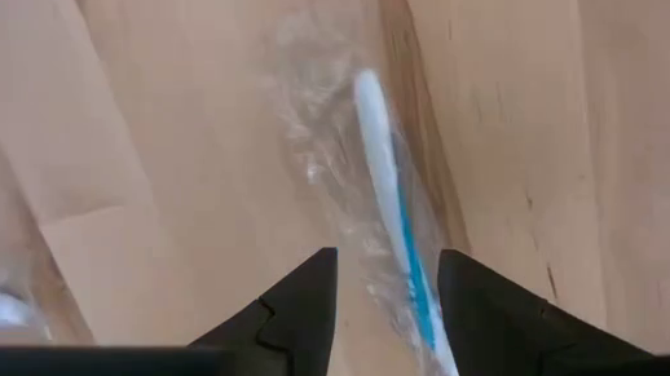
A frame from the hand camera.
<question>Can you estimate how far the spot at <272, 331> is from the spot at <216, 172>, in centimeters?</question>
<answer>approximately 8.3 centimeters</answer>
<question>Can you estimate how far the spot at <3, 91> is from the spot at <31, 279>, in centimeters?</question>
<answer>approximately 6.7 centimeters</answer>
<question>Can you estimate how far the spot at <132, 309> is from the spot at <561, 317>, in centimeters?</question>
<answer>approximately 14.3 centimeters</answer>
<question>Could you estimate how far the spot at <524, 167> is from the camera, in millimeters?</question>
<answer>approximately 124 millimeters</answer>
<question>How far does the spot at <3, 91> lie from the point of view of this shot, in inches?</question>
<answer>approximately 5.4 inches</answer>
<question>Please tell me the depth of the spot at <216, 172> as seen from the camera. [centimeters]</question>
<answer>approximately 13.6 centimeters</answer>
